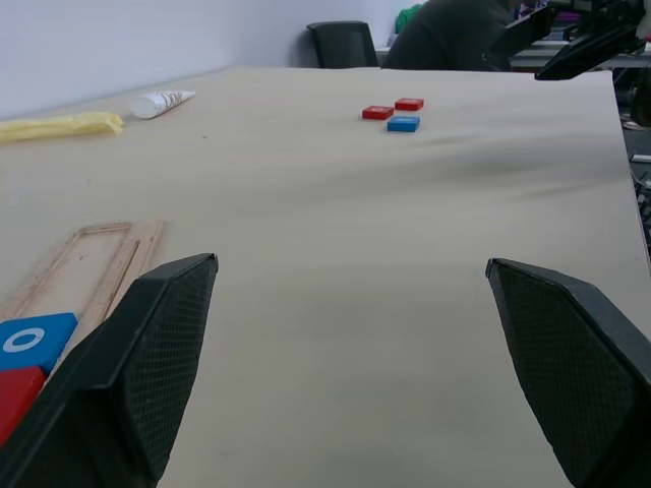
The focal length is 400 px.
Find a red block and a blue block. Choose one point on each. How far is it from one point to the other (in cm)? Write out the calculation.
Red block: pixel (376, 112), depth ≈ 48.5 cm
Blue block: pixel (399, 122), depth ≈ 43.7 cm
Offset in the image plane ≈ 3.3 cm
Depth offset = 48.5 − 43.7 = 4.8 cm
Straight-line distance = √(offset in the image plane² + depth offset²) = √(3.3² + 4.8²) = 5.8 cm
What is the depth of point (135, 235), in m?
0.263
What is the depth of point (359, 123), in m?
0.480
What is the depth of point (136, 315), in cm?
6.5
